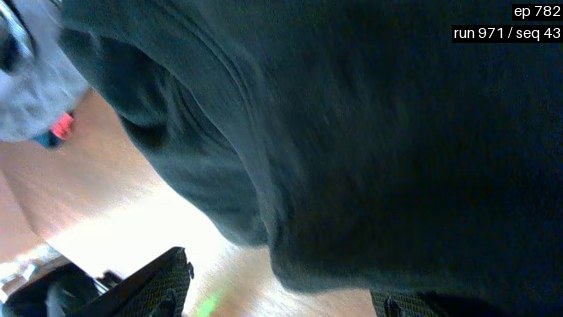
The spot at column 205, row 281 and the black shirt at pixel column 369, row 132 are 282 millimeters apart.
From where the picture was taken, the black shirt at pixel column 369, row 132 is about 82 millimeters away.
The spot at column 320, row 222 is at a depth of 88 millimeters.
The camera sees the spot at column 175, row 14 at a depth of 98 millimeters.
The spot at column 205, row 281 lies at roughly 304 millimeters from the camera.
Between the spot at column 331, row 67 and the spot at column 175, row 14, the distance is 58 millimeters.
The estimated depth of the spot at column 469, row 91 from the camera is 76 millimeters.
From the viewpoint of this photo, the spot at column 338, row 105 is 84 millimeters away.
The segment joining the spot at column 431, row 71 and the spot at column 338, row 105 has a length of 26 millimeters.
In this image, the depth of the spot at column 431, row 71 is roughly 78 millimeters.
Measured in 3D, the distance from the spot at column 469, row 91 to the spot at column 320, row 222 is 55 millimeters.
